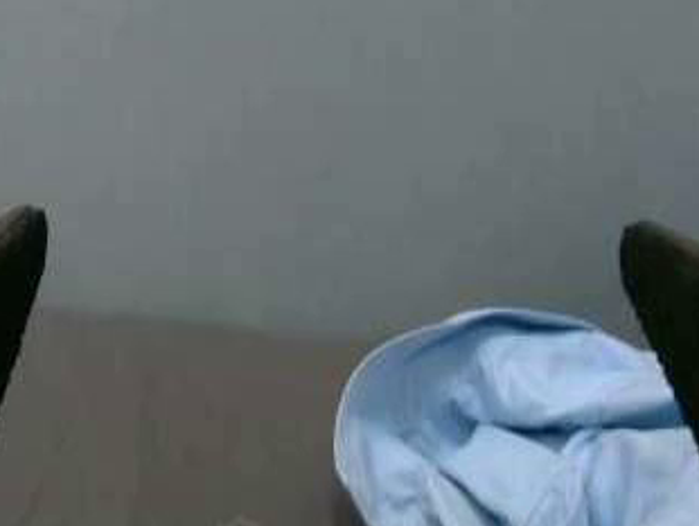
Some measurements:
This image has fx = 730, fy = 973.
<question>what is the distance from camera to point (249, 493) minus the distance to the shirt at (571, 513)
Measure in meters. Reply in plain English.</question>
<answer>0.080 m farther.</answer>
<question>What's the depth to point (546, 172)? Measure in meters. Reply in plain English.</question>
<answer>Point (546, 172) sits about 0.741 m away.</answer>
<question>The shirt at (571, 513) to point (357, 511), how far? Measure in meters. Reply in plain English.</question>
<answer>It's about 0.141 m.</answer>
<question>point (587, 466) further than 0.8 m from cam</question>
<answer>no</answer>
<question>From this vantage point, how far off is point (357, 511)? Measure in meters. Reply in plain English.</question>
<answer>Looks like 0.490 m.</answer>
